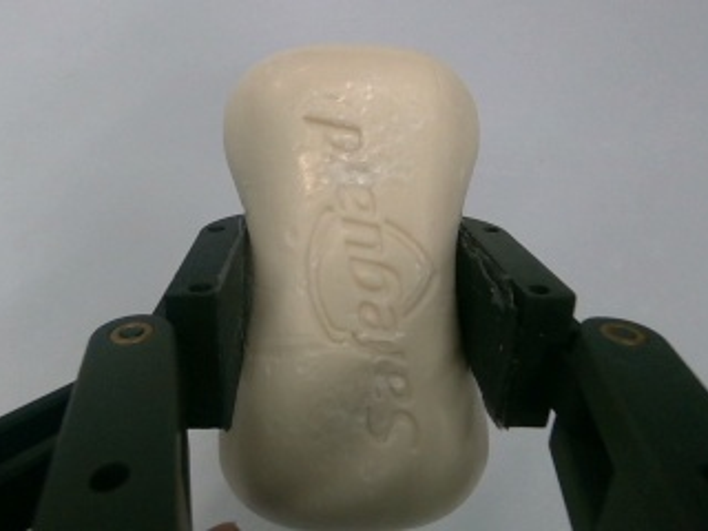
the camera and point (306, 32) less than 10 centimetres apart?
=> No
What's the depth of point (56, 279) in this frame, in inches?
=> Approximately 6.8 inches
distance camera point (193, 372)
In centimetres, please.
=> Approximately 7.7 centimetres
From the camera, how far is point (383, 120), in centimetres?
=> Approximately 9.0 centimetres
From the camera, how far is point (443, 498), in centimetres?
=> Approximately 9.4 centimetres
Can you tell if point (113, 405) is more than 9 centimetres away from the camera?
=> No
